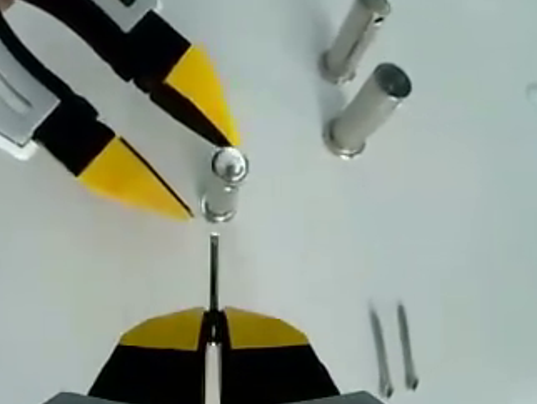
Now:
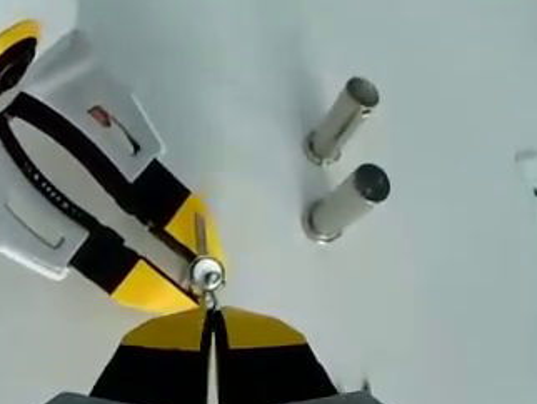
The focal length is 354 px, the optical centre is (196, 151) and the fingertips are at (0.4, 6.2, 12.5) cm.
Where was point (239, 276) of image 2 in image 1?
[260, 191]
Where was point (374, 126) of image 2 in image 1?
[387, 49]
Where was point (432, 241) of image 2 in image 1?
[454, 160]
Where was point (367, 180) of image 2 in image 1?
[388, 78]
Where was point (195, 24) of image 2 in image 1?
out of view
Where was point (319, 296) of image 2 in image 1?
[344, 214]
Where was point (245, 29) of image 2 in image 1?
out of view
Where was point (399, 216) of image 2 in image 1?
[419, 134]
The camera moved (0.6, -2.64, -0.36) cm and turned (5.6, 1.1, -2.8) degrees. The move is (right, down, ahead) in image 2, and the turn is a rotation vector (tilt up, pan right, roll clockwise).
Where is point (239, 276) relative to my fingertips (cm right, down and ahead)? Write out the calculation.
In image 1: (260, 191)
Lens distortion: too large to triangulate
Estimated depth: about 18.3 cm
Right of the camera: about 2.3 cm
Down from the camera: about 6.8 cm
Offset = (right, down, depth) - fingertips = (2.3, 6.8, 18.3) - (0.4, 6.2, 12.5) = (1.9, 0.6, 5.8) cm
Would closing now pinch that exact spot? no
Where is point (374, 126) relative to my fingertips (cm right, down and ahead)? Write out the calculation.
In image 1: (387, 49)
Lens distortion: too large to triangulate
Estimated depth: about 23.3 cm
Right of the camera: about 12.8 cm
Down from the camera: about -1.8 cm
Offset = (right, down, depth) - fingertips = (12.8, -1.8, 23.3) - (0.4, 6.2, 12.5) = (12.4, -8.0, 10.8) cm
Would closing now pinch that exact spot? no
